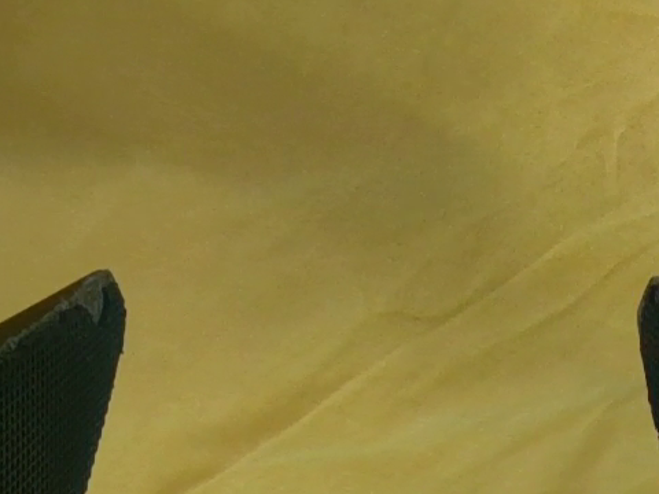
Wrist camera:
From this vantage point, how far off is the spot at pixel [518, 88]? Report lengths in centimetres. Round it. 18 centimetres
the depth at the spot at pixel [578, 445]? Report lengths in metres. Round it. 0.25 metres
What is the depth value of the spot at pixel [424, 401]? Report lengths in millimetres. 237 millimetres
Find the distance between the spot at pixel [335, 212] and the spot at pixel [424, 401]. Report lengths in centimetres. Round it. 7 centimetres
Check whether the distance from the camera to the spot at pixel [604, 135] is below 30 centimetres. yes
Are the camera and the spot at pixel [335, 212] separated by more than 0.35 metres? no
